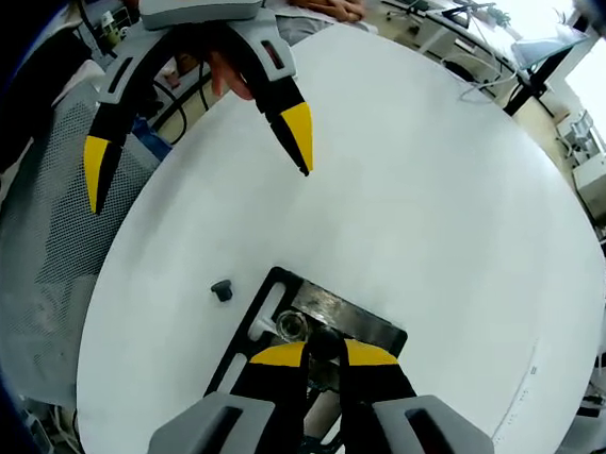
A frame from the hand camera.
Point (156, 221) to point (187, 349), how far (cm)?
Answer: 13.3 centimeters.
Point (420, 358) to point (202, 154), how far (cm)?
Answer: 31.4 centimeters.
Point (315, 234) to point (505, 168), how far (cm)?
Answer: 33.9 centimeters.
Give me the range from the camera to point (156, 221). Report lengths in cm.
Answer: 20.4 centimeters.
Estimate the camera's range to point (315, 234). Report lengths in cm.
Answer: 20.6 centimeters.
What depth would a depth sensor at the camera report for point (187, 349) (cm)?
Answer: 16.8 centimeters.
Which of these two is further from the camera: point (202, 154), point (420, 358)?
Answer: Point (202, 154).
